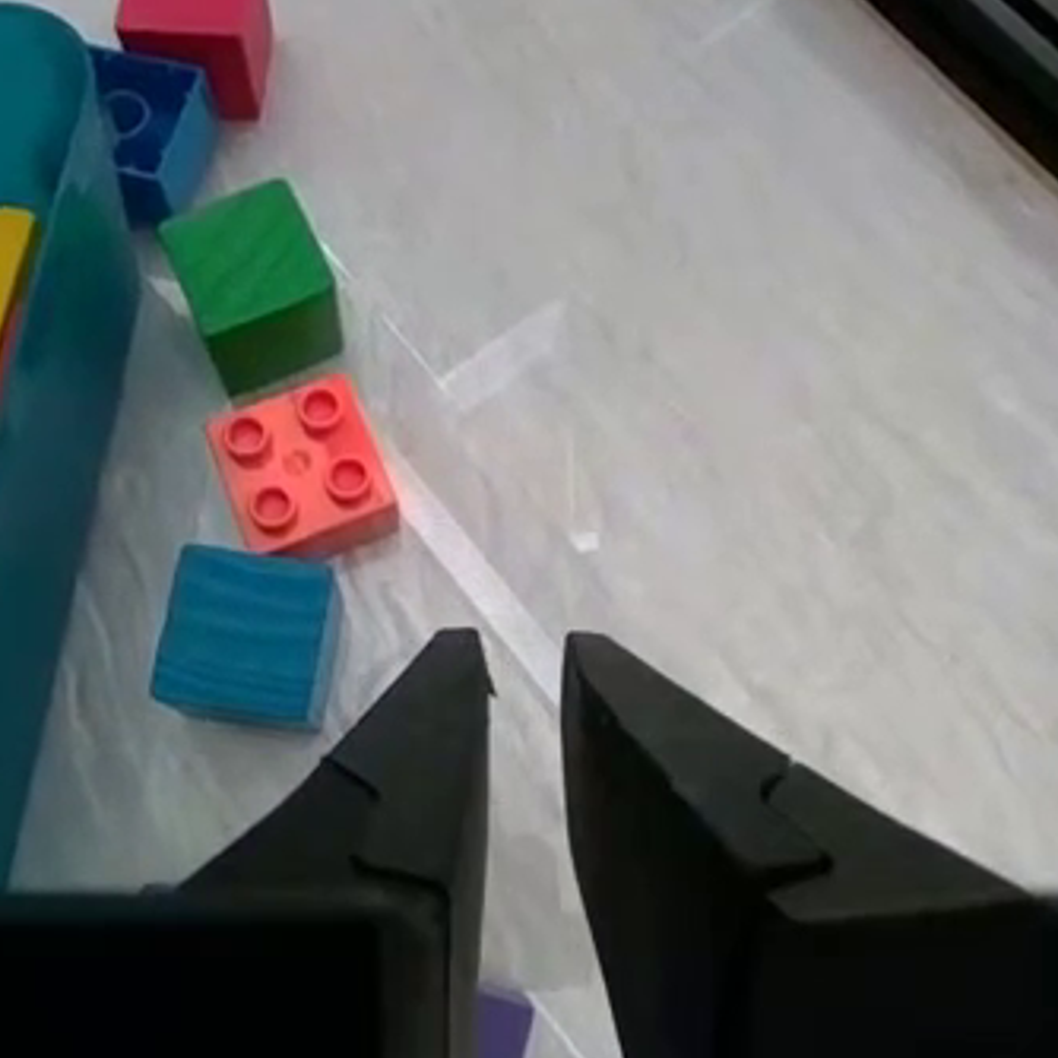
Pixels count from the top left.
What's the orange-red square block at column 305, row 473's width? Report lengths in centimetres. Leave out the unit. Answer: 3.1
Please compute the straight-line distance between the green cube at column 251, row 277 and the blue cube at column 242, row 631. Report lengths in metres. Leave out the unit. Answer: 0.076
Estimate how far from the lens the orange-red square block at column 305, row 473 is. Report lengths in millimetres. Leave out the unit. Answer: 216
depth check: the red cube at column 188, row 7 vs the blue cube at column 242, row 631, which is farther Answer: red cube
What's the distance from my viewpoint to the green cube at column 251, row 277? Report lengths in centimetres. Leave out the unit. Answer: 21.6
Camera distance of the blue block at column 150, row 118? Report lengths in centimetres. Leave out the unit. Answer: 23.5
